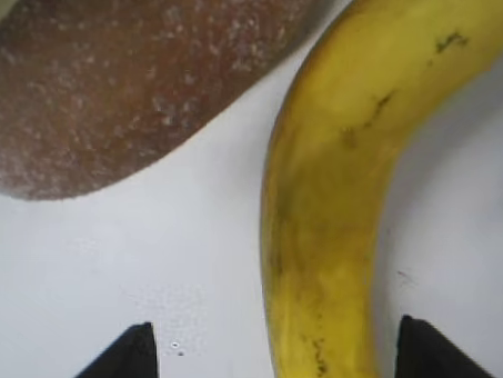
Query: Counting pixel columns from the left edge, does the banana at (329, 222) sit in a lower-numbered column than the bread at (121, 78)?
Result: No.
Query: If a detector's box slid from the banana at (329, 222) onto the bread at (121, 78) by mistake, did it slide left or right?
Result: Left.
